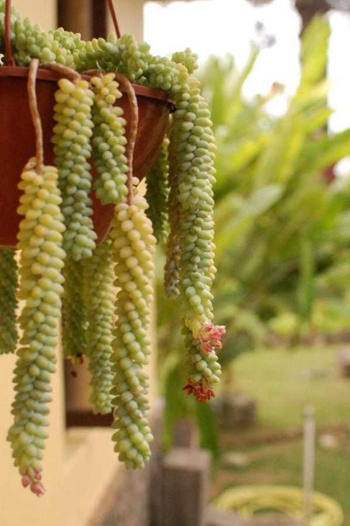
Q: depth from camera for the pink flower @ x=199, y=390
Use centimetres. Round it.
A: 68 cm
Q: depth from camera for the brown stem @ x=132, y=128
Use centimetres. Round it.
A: 71 cm
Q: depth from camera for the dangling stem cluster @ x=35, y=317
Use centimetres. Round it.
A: 63 cm
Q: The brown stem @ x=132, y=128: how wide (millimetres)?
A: 5 mm
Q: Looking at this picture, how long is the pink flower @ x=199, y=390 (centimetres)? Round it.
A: 2 cm
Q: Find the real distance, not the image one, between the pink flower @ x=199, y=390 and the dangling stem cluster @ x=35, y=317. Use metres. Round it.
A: 0.14 m
